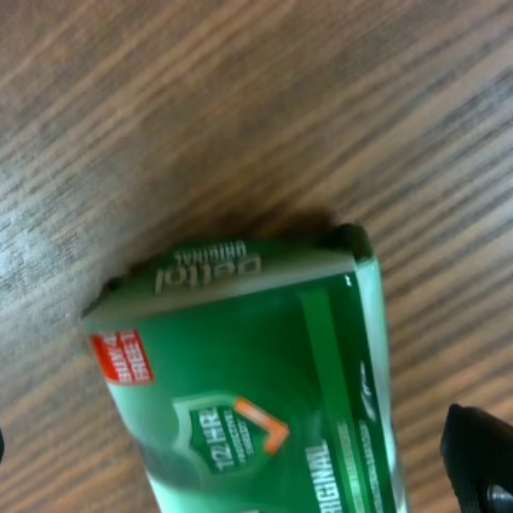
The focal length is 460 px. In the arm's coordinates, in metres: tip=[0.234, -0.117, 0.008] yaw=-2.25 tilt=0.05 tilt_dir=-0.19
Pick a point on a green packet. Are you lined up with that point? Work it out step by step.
Green packet: pixel (235, 334)
Going straight down, the gripper lands at: (232, 424)
Gap right in the image ≈ 0.001 m
Gap up in the image ≈ 0.026 m
Image right, in the arm's axes = (cos(yaw), sin(yaw)) = (cos(-2.25), sin(-2.25)) = (-0.628, -0.778)
Image up, in the arm's axes = (-sin(yaw), cos(yaw)) = (0.778, -0.628)
Move = gap right · image right + gap up · image up = 0.001 · (-0.628, -0.778) + 0.026 · (0.778, -0.628) = (0.020, -0.017) m
New position = tip + move = (0.234, -0.117) + (0.020, -0.017) = (0.254, -0.134) m
Distance to move = √(0.020² + (-0.017)²) = 0.026 m
Lined up (within 0.02 m)? 0.026 ≥ 0.02, so no
